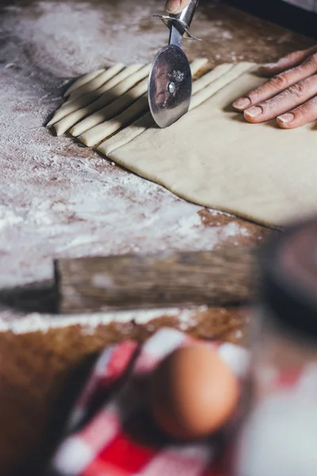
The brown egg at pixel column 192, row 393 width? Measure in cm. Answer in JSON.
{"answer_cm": 5.2}
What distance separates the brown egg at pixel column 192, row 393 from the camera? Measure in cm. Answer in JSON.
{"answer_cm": 52.2}
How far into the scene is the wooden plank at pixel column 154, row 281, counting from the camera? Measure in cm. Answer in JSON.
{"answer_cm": 64.4}
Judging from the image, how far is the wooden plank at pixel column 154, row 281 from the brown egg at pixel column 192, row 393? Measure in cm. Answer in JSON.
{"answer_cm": 13.7}
